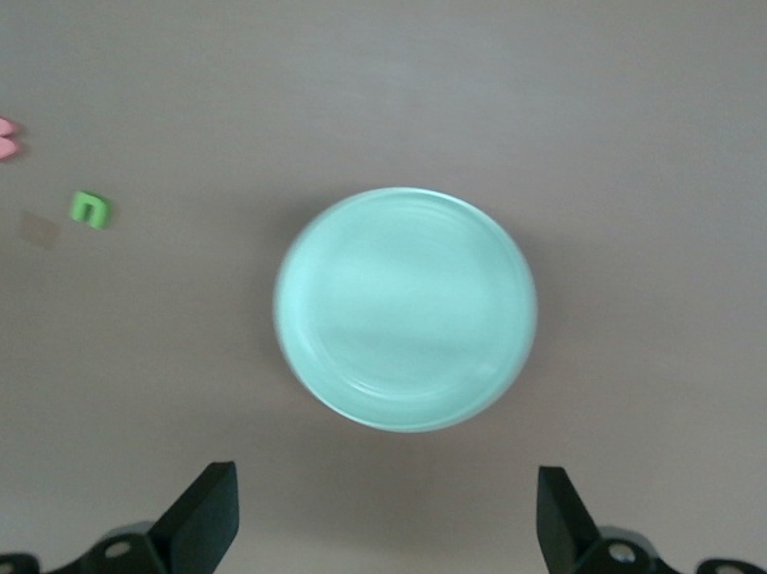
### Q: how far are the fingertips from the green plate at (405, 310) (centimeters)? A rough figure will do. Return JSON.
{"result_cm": 26}

